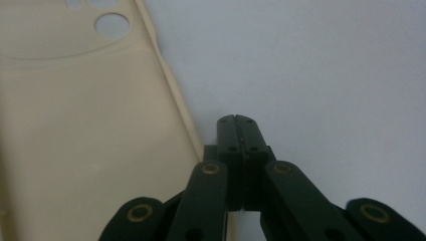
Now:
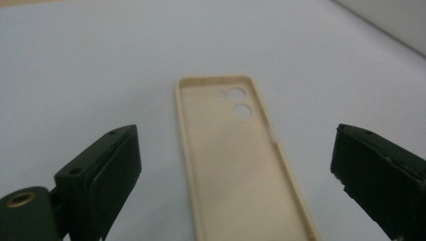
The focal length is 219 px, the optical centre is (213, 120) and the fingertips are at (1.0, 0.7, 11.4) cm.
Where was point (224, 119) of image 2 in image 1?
[78, 43]
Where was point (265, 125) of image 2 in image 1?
[151, 44]
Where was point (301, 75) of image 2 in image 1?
out of view
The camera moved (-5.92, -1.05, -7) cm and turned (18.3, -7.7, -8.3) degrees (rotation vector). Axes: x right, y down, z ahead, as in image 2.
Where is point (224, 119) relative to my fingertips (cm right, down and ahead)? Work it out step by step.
Same point in image 1: (78, 43)
Lens distortion: small
Corrected for the turn = (78, 43) rotated by (-18.3, 7.7, 8.3) degrees = (129, 104)
Disparity in x = 129 − 224 = -95 px
Pixels from centre = 129 − 213 = -84 px
Depth = (focal length × move right − pixels from centre × move ahead) ÷ disparity = (219 × (-5.92) − (-84) × (-7)) ÷ (-95) = (-1296.48 − 588) ÷ (-95) = -1884.48 ÷ (-95) = 19.8 cm
Right of the camera = (x − centre x) × depth ÷ focal length = (224 − 213) × 19.8 ÷ 219 = 1.0 cm
Down from the camera = (y − centre y) × depth ÷ focal length = (119 − 120) × 19.8 ÷ 219 = -0.1 cm
Offset = (right, down, depth) − fingertips = (1.0, -0.1, 19.8) − (1.0, 0.7, 11.4) = (0.0, -0.8, 8.4) cm
Between the fingers? no
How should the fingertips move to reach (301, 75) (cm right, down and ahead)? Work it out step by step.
Same point in image 1: out of view, so can't triangulate
Depth by eye ≈ 25.9 cm
Right of the camera = (x − centre x) × depth ÷ focal length = (301 − 213) × 25.9 ÷ 219 = 10.4 cm
Down from the camera = (y − centre y) × depth ÷ focal length = (75 − 120) × 25.9 ÷ 219 = -5.3 cm
Offset = (right, down, depth) − fingertips = (10.4, -5.3, 25.9) − (1.0, 0.7, 11.4) = (9.4, -6.0, 14.5) cm
Between the fingers? no
